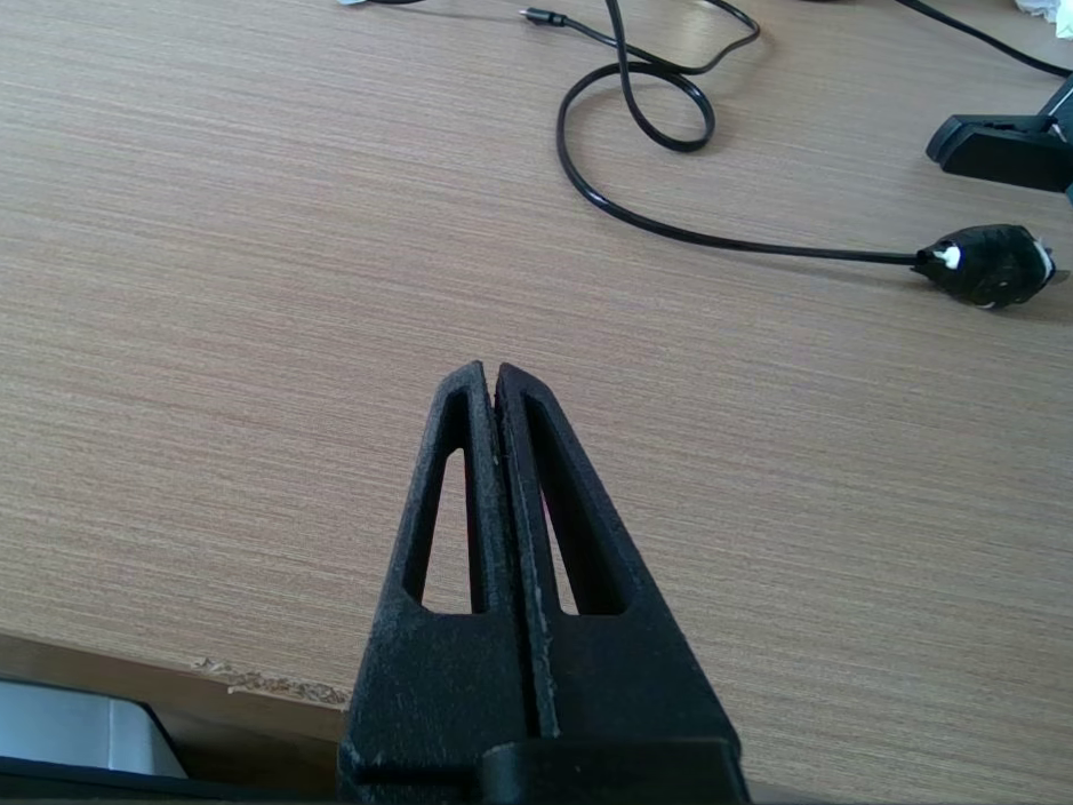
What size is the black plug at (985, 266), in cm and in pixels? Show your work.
Physical span ~ 3.5 cm
Endpoints: (976, 226), (996, 308)
Span in pixels = sqrt((996 - 976)**2 + (308 - 226)**2) = 84 px
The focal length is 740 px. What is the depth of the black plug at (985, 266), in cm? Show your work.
Distance from the camera = focal length * physical span / span in pixels = 740 * 3.5 / 84 = 30.8 cm
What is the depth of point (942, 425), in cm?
25.8
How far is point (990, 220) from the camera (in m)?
0.338
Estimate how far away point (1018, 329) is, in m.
0.293
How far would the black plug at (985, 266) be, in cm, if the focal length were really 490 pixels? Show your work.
Distance from the camera = focal length * physical span / span in pixels = 490 * 3.5 / 84 = 20.4 cm
